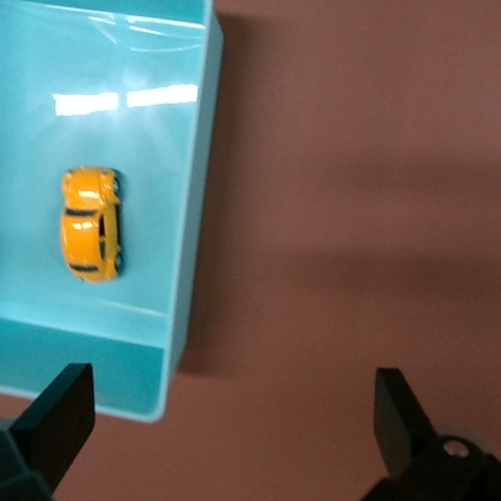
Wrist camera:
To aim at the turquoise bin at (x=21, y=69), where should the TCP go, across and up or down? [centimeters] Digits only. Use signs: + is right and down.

-20.9, -16.8

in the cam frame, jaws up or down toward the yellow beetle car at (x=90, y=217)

up

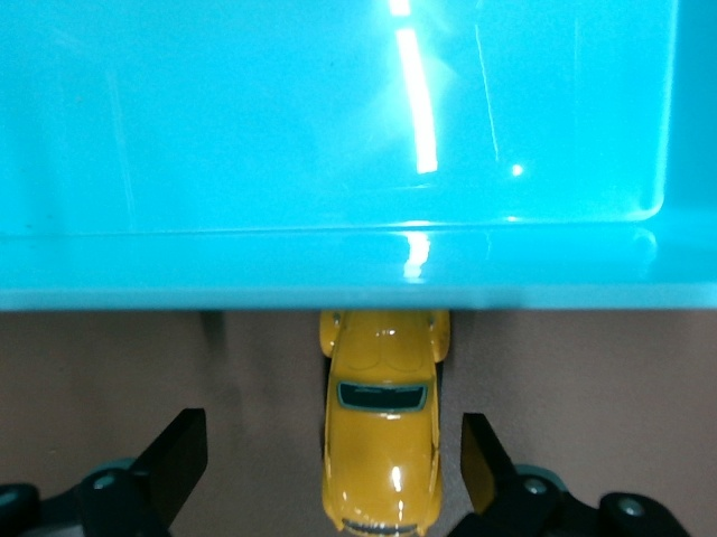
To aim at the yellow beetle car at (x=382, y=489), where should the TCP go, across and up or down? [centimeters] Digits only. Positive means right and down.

+1.7, +1.0

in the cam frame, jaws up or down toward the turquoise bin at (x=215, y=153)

up

